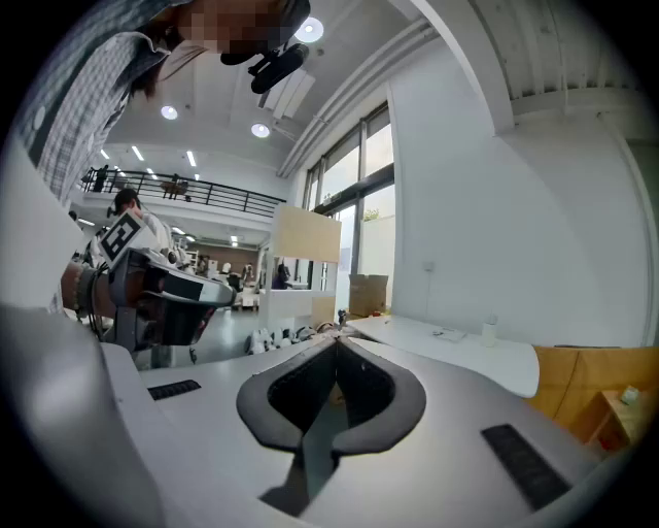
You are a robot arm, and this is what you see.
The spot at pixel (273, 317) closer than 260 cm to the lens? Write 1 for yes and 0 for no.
1
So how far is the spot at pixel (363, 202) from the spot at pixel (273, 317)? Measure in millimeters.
~2252 mm.
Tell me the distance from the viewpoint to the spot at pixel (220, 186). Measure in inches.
~161.3 in.
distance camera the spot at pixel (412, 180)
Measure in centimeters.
~146.0 cm.
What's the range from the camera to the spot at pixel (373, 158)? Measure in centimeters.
~246.5 cm.
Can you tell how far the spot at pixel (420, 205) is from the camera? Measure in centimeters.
~138.2 cm.
